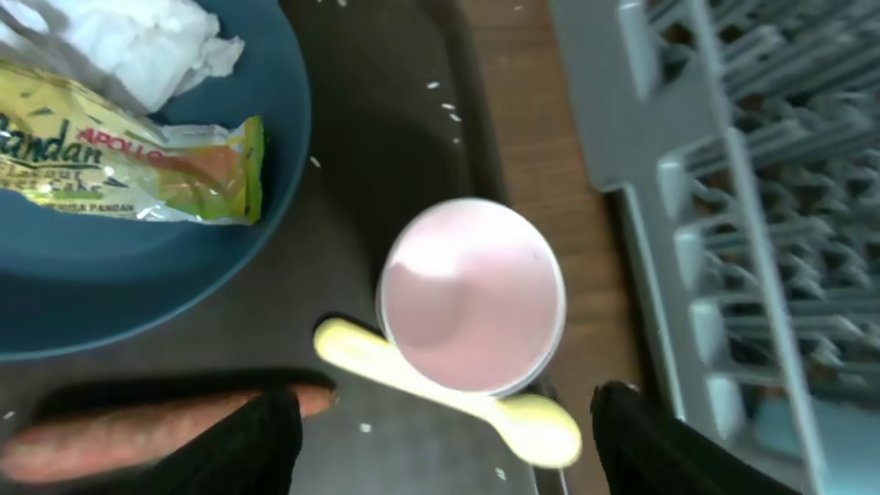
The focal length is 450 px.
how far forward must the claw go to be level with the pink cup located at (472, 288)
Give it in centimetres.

11.1

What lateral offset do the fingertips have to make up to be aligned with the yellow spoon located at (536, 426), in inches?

2.0 to the right

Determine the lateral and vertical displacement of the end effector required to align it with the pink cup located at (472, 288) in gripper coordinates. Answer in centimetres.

1.4 to the right, then 3.8 down

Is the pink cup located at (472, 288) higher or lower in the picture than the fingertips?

higher

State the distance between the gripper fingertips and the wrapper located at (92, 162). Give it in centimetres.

18.7

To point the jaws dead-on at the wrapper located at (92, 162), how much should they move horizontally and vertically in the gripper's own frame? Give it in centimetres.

14.8 to the left, then 2.2 up

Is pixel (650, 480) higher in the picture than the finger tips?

no

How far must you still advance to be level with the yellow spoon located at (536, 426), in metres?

0.103

